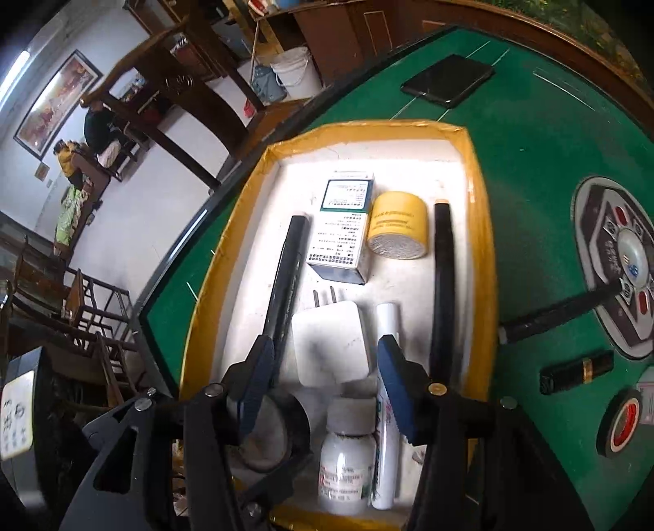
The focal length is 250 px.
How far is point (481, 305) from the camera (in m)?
0.117
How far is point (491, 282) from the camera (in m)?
0.109
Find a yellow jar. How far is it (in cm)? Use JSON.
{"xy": [397, 233], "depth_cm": 14.3}
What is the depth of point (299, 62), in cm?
123.7
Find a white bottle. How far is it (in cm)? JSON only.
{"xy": [348, 462], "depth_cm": 11.1}
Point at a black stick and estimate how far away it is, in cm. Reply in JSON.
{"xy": [444, 278], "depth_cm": 14.9}
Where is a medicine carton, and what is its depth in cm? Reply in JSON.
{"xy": [343, 229], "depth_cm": 15.9}
